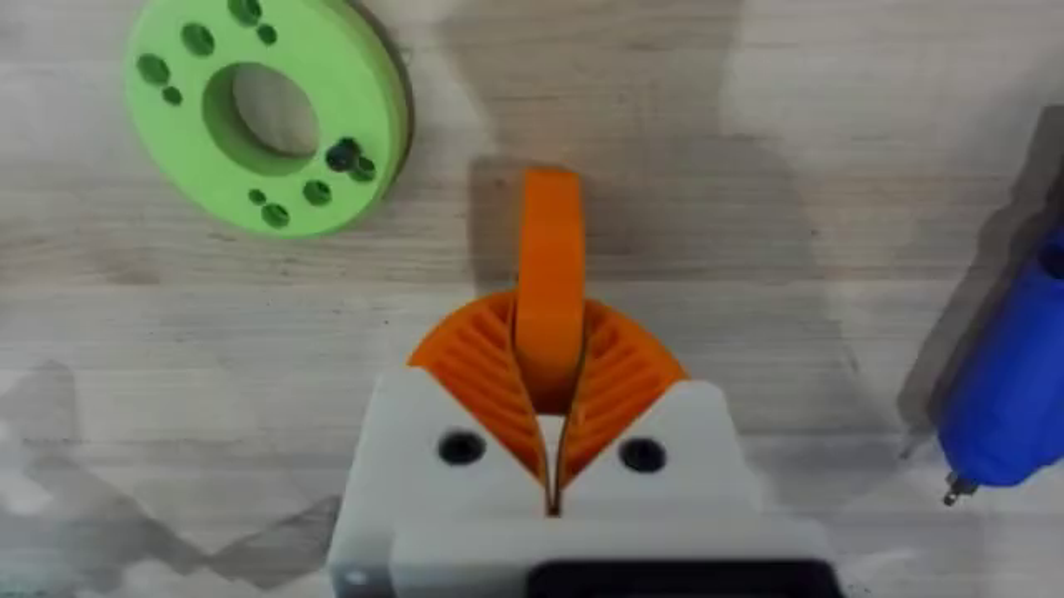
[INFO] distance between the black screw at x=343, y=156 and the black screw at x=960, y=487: 297 mm
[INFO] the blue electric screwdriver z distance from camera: 239 mm
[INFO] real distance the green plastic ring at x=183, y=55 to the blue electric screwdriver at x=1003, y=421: 322 mm
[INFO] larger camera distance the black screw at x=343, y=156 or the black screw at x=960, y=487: the black screw at x=960, y=487
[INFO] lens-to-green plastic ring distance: 187 mm
